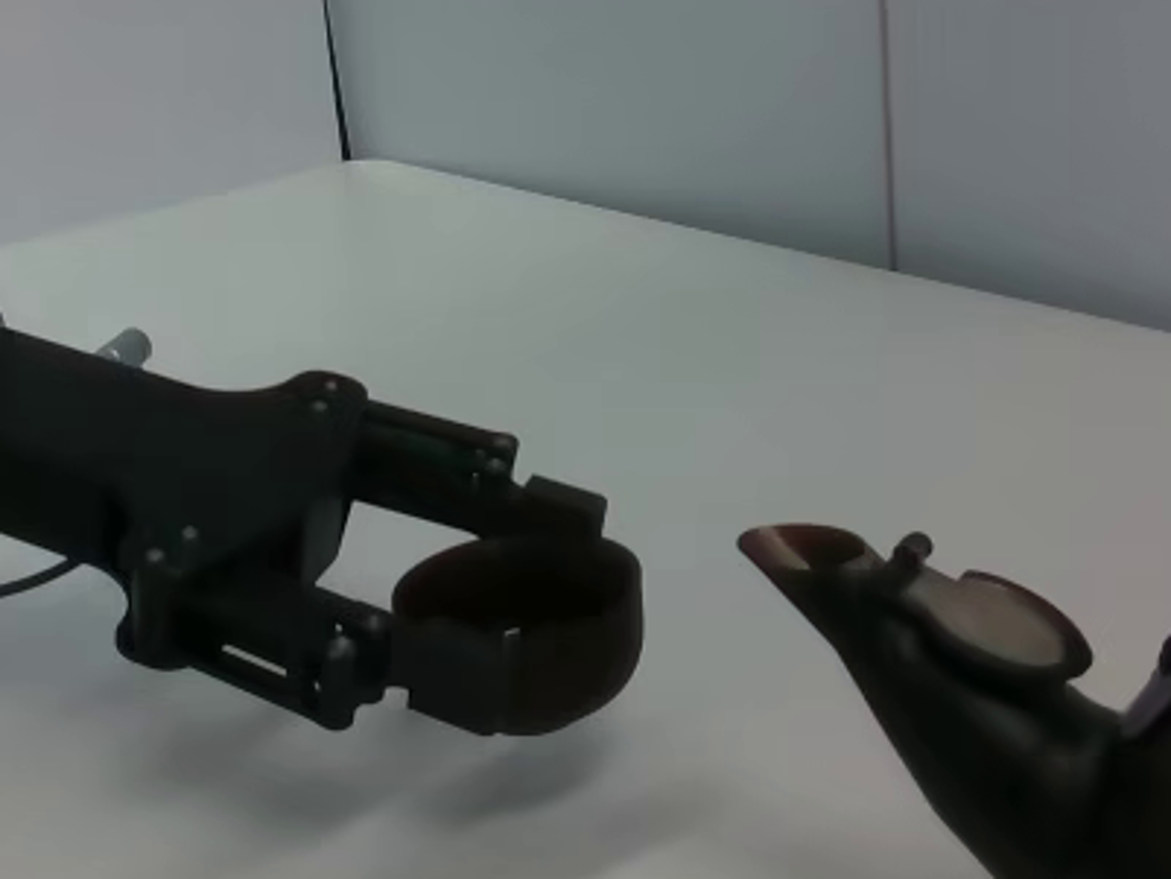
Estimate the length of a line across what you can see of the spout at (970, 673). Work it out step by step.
True size ~ 2.9 cm
Endpoints: (889, 734), (1056, 610)
Size in pixels = sqrt((1056 - 889)**2 + (734 - 610)**2) = 208 px
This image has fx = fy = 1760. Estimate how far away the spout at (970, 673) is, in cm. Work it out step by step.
Distance from the camera = focal length * true size / size in pixels = 1760 * 2.9 / 208 = 24.5 cm
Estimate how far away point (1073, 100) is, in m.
0.615
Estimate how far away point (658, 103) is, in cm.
79.0
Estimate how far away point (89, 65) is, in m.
0.907
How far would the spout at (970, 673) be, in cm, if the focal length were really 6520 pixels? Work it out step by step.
Distance from the camera = focal length * true size / size in pixels = 6520 * 2.9 / 208 = 90.9 cm
